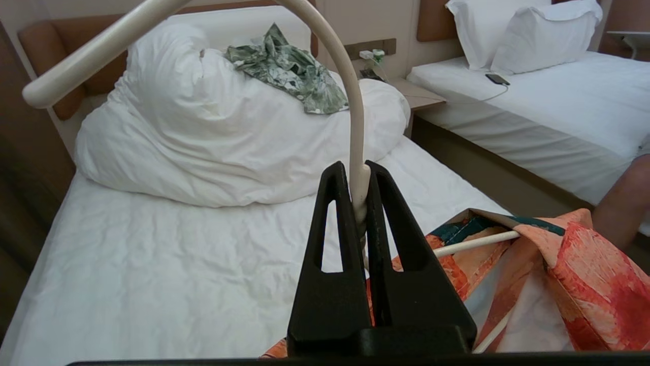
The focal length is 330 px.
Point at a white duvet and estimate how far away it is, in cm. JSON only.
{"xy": [201, 139], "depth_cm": 90.1}
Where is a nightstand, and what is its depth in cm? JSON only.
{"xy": [423, 99], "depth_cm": 175.1}
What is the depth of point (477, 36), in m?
1.813
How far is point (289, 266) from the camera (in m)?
0.760
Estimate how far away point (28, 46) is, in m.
1.052
